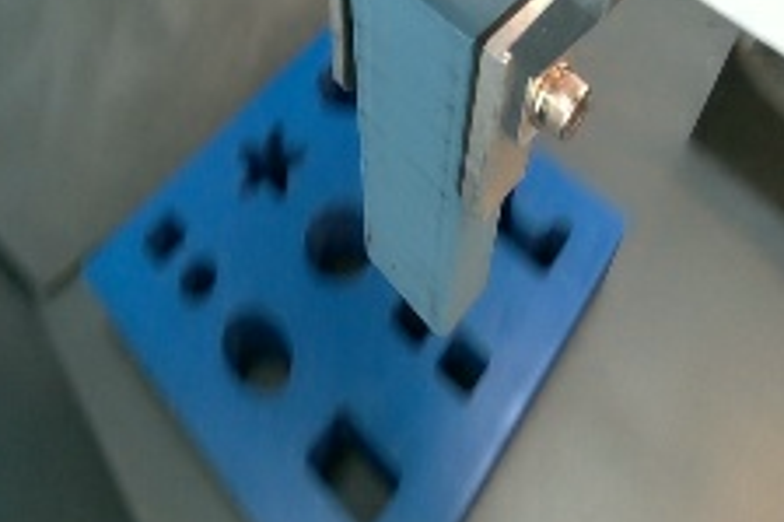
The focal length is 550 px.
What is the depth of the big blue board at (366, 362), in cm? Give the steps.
Physical size ≈ 23.4 cm
Edges: (126, 224), (505, 443)
Apparent size = √((505 − 126)² + (443 − 224)²) = 438 px
Distance = focal length × physical size / apparent size = 550 × 23.4 / 438 = 29.4 cm
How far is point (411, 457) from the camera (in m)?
0.26
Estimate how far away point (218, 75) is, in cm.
40.5
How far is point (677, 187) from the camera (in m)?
0.38
